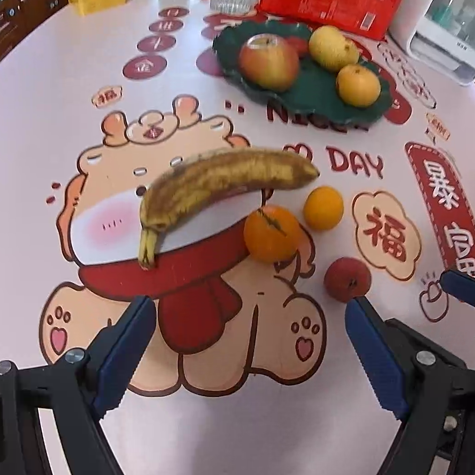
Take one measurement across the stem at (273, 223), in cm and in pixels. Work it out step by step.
Actual size: about 2.3 cm
Edge pixels: (258, 212), (286, 233)
Size in pixels = sqrt((286 - 258)^2 + (233 - 212)^2) = 35 px
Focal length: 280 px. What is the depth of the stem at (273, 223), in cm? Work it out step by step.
Distance from the camera = focal length * actual size / size in pixels = 280 * 2.3 / 35 = 18.4 cm
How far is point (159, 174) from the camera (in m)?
0.222
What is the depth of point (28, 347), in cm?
14.2
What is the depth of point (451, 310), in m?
0.211
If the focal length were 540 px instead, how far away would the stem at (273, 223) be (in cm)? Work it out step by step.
Distance from the camera = focal length * actual size / size in pixels = 540 * 2.3 / 35 = 35.5 cm
